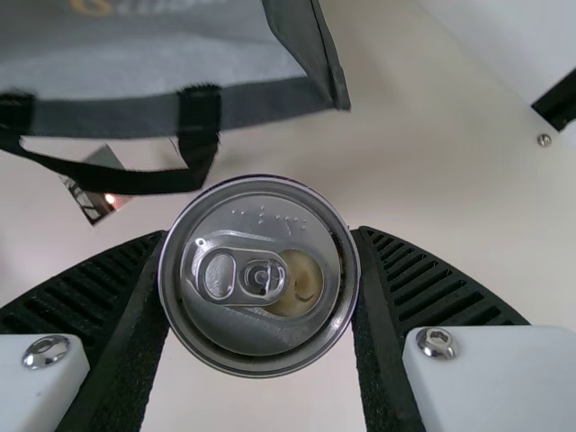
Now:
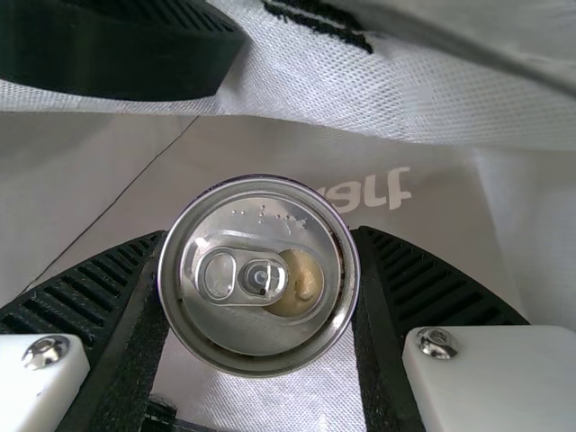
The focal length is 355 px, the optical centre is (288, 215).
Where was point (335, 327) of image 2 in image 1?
moved
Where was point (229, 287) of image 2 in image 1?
moved
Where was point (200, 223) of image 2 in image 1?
moved
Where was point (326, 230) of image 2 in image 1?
moved
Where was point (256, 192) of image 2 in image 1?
moved
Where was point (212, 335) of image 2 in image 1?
moved
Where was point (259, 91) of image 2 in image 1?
out of view
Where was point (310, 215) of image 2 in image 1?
moved
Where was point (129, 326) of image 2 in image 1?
on the gripper
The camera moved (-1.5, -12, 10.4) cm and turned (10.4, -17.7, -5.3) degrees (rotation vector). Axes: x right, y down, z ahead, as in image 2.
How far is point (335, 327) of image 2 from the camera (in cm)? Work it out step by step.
In image 1: it moved, so can't triangulate
Depth by eye ≈ 9.7 cm
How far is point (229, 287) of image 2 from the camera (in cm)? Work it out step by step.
In image 1: it moved, so can't triangulate
Depth by eye ≈ 9.4 cm
